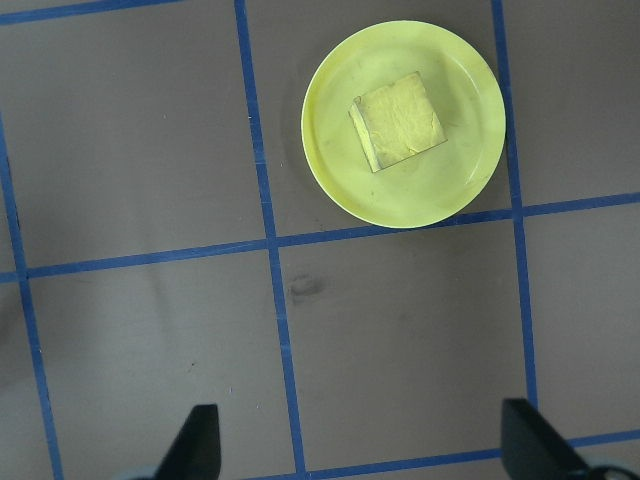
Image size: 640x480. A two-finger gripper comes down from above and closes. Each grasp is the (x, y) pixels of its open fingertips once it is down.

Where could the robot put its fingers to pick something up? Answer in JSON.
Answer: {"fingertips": [[352, 143], [435, 107]]}

